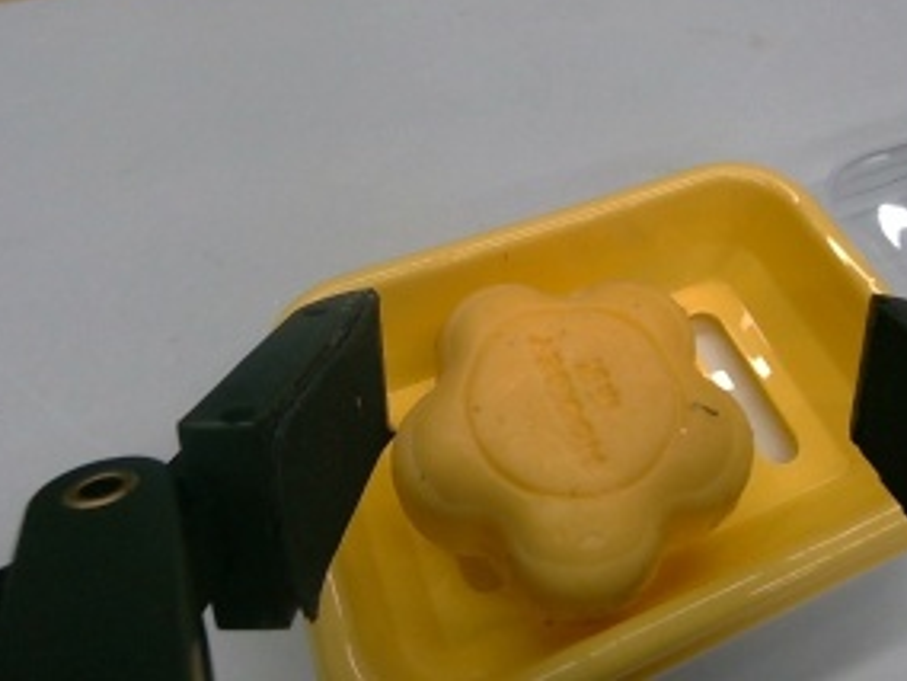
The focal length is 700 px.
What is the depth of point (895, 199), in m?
0.212
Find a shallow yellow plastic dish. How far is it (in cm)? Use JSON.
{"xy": [720, 234], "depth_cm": 17.6}
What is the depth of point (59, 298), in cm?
18.6
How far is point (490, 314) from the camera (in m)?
0.133
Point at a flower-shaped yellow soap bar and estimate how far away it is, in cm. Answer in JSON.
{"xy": [573, 449], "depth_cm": 11.6}
